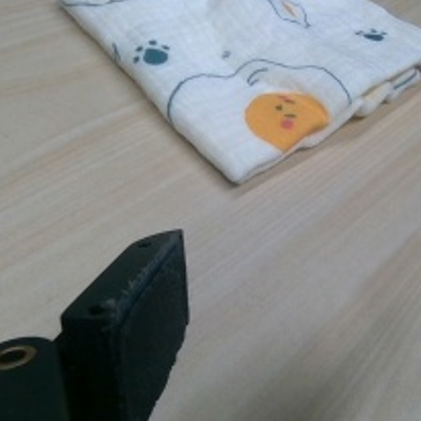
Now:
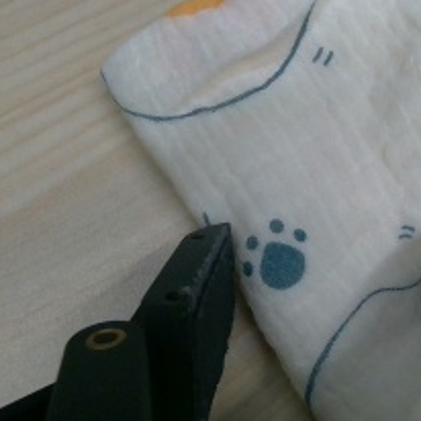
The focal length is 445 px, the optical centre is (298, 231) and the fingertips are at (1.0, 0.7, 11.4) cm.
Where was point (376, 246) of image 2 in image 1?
[208, 58]
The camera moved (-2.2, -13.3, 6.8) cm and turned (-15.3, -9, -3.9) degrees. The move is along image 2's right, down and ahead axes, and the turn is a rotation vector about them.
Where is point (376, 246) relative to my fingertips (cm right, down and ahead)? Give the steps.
Match in image 1: (208, 58)
Lens distortion: small
Corrected for the turn = (208, 58) rotated by (15.3, 9, 3.9) degrees = (289, -98)
Disparity in y = -98 - 246 = -344 px
Pixels from centre = -98 - 231 = -329 px
Depth = (focal length * move down - pixels from centre * move ahead) / disparity = (445 * (-13.3) - (-329) * 6.8) / (-344) = (-5918.5 - (-2237.2)) / (-344) = -3681.3 / (-344) = 10.7 cm
Right of the camera = (x - centre x) * depth / focal length = (376 - 298) * 10.7 / 445 = 1.9 cm
Down from the camera = (y - centre y) * depth / focal length = (246 - 231) * 10.7 / 445 = 0.4 cm
Offset = (right, down, depth) - fingertips = (1.9, 0.4, 10.7) - (1.0, 0.7, 11.4) = (0.9, -0.3, -0.7) cm
Between the fingers? yes
